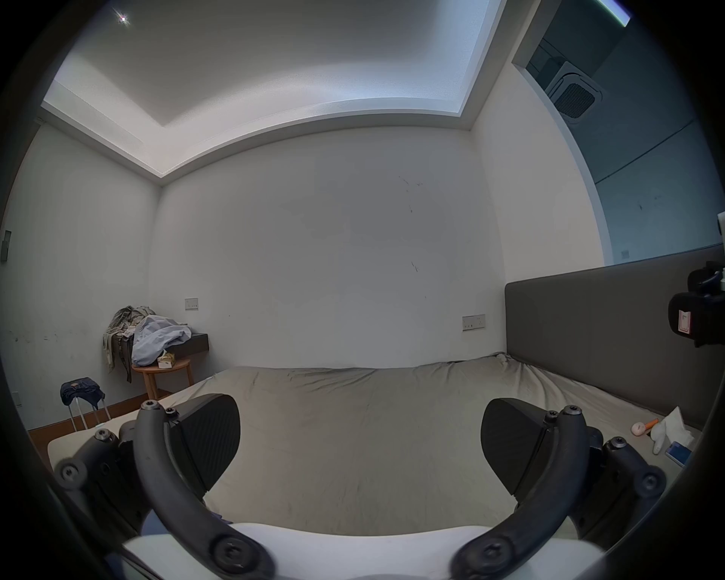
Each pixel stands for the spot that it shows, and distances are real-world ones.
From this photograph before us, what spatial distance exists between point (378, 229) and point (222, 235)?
1.233m

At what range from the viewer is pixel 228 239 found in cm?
145.5

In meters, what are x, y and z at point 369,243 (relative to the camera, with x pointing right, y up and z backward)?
(0.043, 0.314, -1.392)

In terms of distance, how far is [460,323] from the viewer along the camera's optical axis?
1329 mm

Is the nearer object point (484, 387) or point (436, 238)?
point (484, 387)

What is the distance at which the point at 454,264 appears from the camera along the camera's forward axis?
4.437ft

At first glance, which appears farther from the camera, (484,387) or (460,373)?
(460,373)

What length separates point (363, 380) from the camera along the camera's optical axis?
3.748 feet

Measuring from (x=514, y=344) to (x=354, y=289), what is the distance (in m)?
1.123

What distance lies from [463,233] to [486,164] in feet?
2.162

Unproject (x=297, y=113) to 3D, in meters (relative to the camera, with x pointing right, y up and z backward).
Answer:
(-0.560, 1.529, -1.377)

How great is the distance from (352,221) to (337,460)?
132.6cm

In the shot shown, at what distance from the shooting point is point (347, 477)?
40.7 cm

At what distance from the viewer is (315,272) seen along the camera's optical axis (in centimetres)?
140.1

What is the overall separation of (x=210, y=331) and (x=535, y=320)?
7.362ft

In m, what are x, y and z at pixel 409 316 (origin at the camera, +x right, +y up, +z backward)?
(0.298, -0.162, -1.353)

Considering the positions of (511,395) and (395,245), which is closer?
(511,395)

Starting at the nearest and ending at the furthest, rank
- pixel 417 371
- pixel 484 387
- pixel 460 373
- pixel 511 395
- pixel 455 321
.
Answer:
pixel 511 395 < pixel 484 387 < pixel 460 373 < pixel 417 371 < pixel 455 321

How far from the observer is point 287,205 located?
144.1cm

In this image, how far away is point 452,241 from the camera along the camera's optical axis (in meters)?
1.361

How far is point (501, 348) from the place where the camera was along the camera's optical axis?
4.258ft

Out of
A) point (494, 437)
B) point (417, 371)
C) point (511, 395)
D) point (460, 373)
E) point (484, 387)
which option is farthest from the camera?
point (417, 371)

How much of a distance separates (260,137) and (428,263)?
1.721 m
